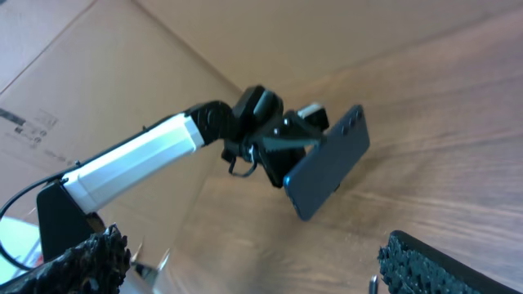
the phone near [313, 179] estimated length: 14.2 cm
